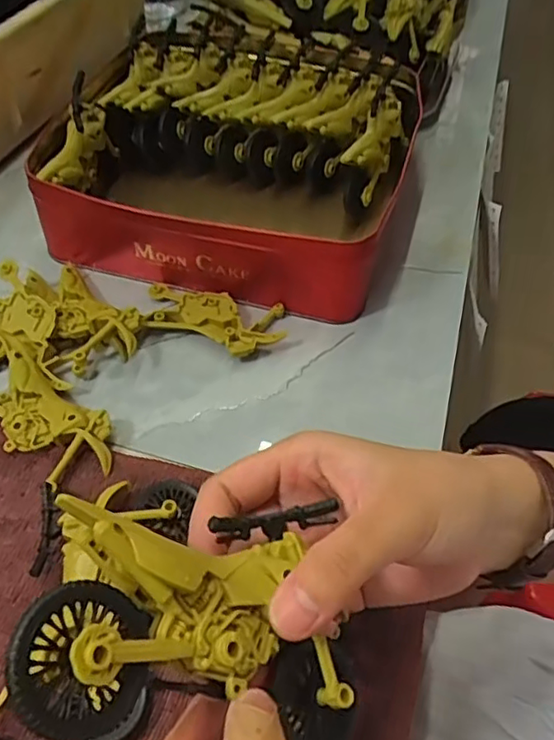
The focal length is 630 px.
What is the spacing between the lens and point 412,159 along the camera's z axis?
1.682 feet

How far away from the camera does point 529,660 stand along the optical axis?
0.39 metres

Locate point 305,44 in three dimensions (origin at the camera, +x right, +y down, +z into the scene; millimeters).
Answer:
(24, -271, 522)

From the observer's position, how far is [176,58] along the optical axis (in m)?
0.49

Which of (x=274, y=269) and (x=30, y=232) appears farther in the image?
(x=30, y=232)

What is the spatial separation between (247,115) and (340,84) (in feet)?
0.26

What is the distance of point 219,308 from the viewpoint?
0.41 metres

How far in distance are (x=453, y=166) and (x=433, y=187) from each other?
0.04 m

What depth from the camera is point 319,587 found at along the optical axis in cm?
19.0

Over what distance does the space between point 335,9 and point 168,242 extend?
0.987ft

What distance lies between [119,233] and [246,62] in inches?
7.74

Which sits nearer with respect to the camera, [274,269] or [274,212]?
[274,269]

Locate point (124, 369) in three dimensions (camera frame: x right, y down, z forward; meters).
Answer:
(-0.095, 0.000, 0.387)

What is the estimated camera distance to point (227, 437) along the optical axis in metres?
0.36

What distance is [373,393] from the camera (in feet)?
1.26

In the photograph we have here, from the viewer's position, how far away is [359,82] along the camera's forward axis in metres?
0.48

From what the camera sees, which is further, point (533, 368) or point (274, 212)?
point (533, 368)

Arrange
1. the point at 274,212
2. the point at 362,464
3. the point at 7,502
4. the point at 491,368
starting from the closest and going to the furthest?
1. the point at 362,464
2. the point at 7,502
3. the point at 274,212
4. the point at 491,368

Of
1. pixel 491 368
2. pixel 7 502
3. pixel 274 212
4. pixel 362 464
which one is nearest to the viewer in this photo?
pixel 362 464

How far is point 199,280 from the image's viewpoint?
420 mm

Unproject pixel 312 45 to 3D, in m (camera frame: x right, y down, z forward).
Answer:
(0.029, -0.268, 0.519)

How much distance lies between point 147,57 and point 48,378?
28.7 centimetres

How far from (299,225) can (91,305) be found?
19.1cm
